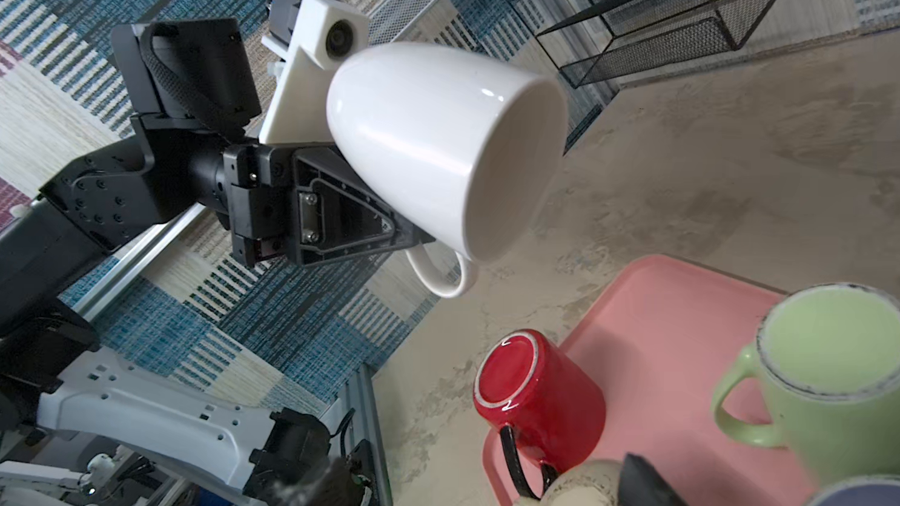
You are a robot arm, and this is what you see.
Input: Next target the white mug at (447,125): what gripper-frame move gets the fingertips there?
[A] left 0.5 inches; up 2.2 inches; forward 3.8 inches
[B] left 0.5 inches; down 2.2 inches; forward 3.8 inches
Output: A
Input: tool tip to the tray at (661,335), distance please
[A] 27.3 inches
[B] 12.6 inches
[C] 5.8 inches
Output: B
